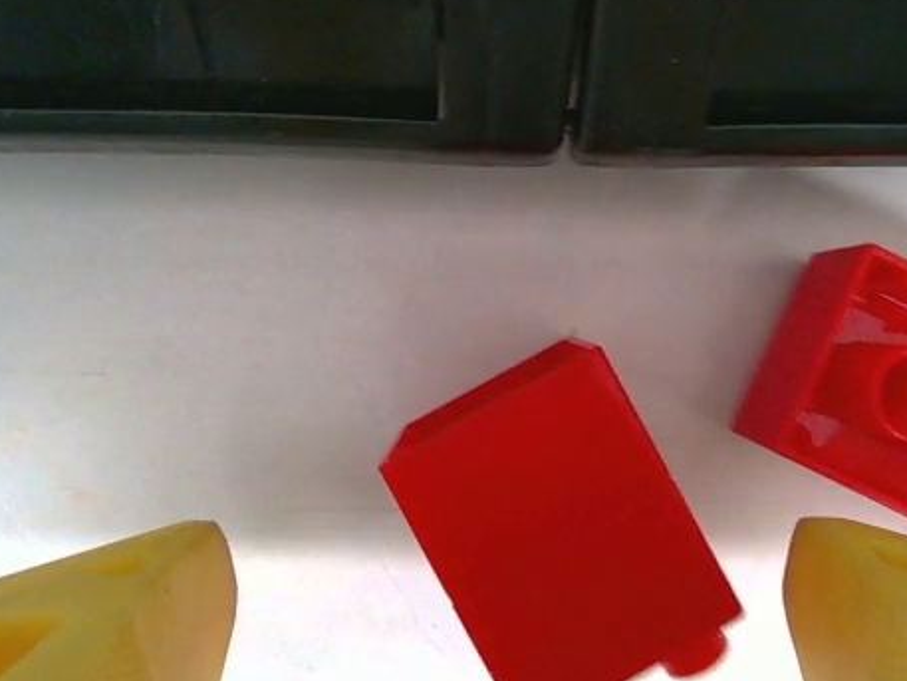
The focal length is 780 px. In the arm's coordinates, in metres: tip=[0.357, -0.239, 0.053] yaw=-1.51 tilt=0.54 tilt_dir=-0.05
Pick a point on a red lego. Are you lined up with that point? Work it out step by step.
Red lego: pixel (554, 521)
Going straight down, the gripper lands at: (507, 557)
Error right in the image: about 0.006 m
Error up in the image: about 0.004 m
Image right, in the arm's axes = (cos(yaw), sin(yaw)) = (cos(-1.51), sin(-1.51)) = (0.061, -0.998)
Image up, in the arm's axes = (-sin(yaw), cos(yaw)) = (0.998, 0.061)
Move = error right * image right + error up * image up = 0.006 * (0.061, -0.998) + 0.004 * (0.998, 0.061) = (0.004, -0.006) m
Target = tip + move = (0.357, -0.239) + (0.004, -0.006) = (0.361, -0.245) m
Distance to move = sqrt(0.004^2 + (-0.006)^2) = 0.007 m
Lined up (within 0.02 m)? 0.007 < 0.02, so yes
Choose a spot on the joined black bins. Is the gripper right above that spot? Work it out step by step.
Joined black bins: pixel (157, 34)
Going straight down, the gripper lands at: (507, 557)
Error right in the image: about -0.040 m
Error up in the image: about 0.063 m
Image right, in the arm's axes = (cos(yaw), sin(yaw)) = (cos(-1.51), sin(-1.51)) = (0.061, -0.998)
Image up, in the arm's axes = (-sin(yaw), cos(yaw)) = (0.998, 0.061)
Move = error right * image right + error up * image up = -0.040 * (0.061, -0.998) + 0.063 * (0.998, 0.061) = (0.060, 0.044) m
Target = tip + move = (0.357, -0.239) + (0.060, 0.044) = (0.417, -0.195) m
Distance to move = sqrt(0.060^2 + 0.044^2) = 0.074 m
Lined up (within 0.02 m)? 0.074 >= 0.02, so no
